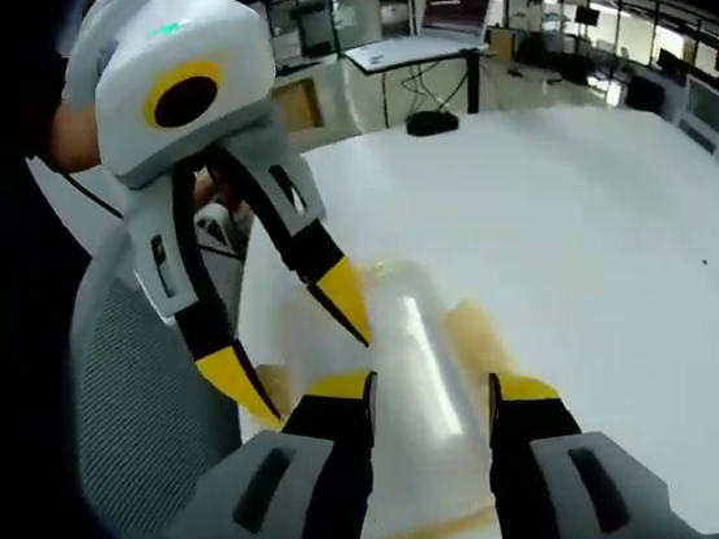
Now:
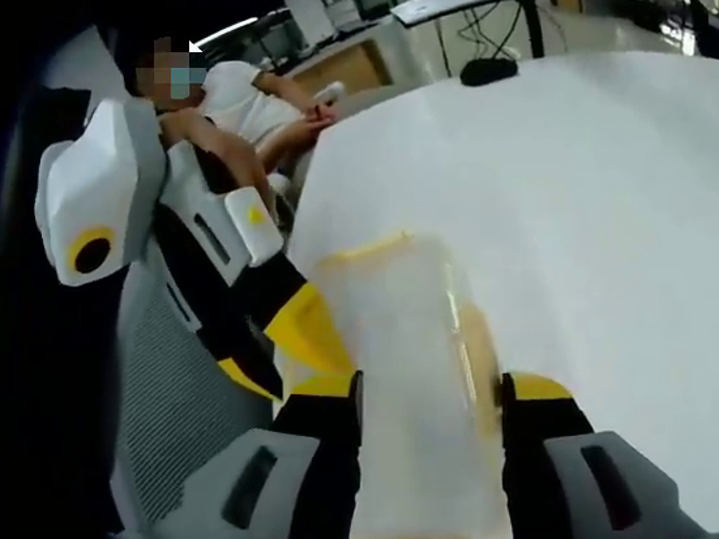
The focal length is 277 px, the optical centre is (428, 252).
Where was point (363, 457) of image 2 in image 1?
hidden
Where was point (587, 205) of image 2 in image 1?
[527, 242]
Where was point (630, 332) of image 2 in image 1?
[575, 337]
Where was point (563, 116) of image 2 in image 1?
[501, 168]
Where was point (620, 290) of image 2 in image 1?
[561, 307]
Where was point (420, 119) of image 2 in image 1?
[371, 164]
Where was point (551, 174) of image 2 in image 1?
[494, 217]
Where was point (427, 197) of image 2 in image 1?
[384, 237]
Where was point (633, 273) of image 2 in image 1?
[570, 293]
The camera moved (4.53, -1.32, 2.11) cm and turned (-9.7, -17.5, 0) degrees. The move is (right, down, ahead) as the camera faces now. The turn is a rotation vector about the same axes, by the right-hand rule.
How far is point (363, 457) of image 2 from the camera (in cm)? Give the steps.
Match in image 1: hidden, so can't triangulate
Depth: about 16.0 cm
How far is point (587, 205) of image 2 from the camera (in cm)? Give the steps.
Match in image 1: (527, 242)
Lens distortion: too large to triangulate
Depth: about 21.0 cm
